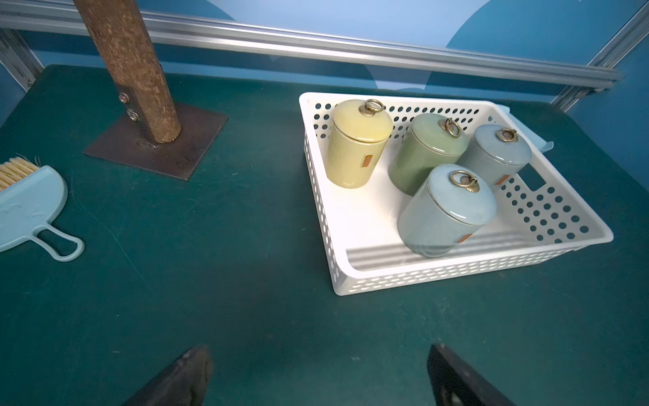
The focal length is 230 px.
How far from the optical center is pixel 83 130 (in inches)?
12.61

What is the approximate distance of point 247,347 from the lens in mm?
220

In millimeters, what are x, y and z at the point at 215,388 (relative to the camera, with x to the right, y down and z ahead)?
(-92, 139, 201)

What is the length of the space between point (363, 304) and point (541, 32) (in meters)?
0.672

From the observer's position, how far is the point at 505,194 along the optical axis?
1.185 ft

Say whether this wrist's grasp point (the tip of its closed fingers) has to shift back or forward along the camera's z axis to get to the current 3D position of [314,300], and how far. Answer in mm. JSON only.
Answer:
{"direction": "forward", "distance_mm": 155}

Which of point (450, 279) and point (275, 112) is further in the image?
point (275, 112)

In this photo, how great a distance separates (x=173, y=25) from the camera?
1.168 ft

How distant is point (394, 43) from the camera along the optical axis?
1.462 ft

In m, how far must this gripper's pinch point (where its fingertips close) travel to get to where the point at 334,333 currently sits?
0.156

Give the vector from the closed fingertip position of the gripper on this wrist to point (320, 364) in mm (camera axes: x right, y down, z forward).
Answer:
(0, 81, 127)

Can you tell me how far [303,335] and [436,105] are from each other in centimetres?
36.9

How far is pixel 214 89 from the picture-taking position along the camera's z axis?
41.1 cm

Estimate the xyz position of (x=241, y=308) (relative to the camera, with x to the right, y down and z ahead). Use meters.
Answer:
(-0.081, 0.085, 0.236)

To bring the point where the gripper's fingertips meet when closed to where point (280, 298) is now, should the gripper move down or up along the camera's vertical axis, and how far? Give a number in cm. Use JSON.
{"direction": "down", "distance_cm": 2.9}

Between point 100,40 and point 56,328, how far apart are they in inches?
10.11

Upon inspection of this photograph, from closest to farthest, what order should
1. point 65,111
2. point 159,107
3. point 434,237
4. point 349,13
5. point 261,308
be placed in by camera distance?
point 261,308
point 434,237
point 159,107
point 65,111
point 349,13

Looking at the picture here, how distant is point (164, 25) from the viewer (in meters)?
0.353

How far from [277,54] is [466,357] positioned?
50.4cm

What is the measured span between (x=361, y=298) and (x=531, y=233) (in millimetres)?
280

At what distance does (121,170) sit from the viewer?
29.7 cm

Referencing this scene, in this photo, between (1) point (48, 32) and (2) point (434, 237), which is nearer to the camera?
(2) point (434, 237)

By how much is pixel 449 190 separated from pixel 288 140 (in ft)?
0.816

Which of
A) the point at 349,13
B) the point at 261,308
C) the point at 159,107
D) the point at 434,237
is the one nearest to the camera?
the point at 261,308

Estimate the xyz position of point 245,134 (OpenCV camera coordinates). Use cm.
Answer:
(-11.9, -12.7, 36.4)

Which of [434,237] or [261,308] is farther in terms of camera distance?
[434,237]

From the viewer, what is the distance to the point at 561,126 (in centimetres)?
53.5
